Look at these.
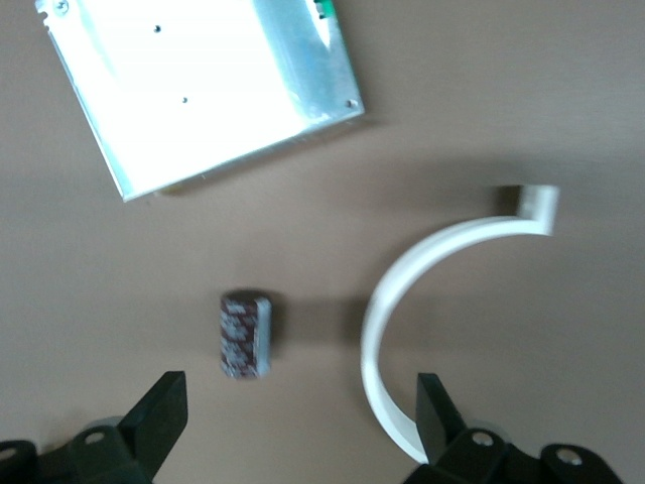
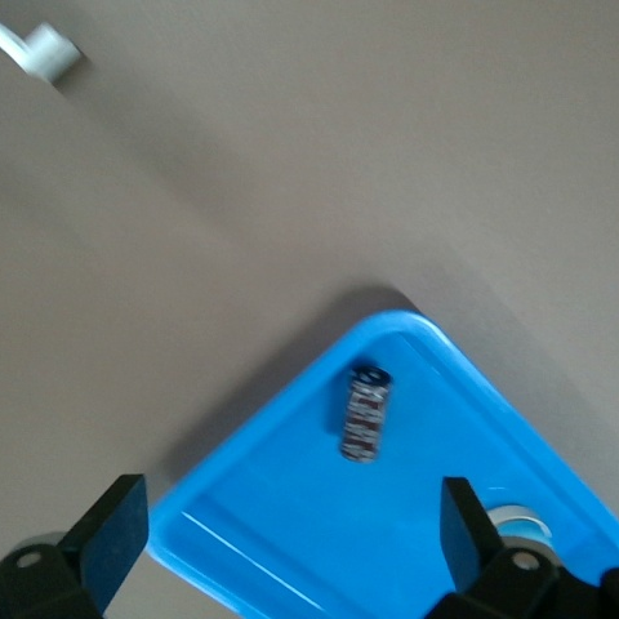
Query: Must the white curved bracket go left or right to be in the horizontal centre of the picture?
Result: right
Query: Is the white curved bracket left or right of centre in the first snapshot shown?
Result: right
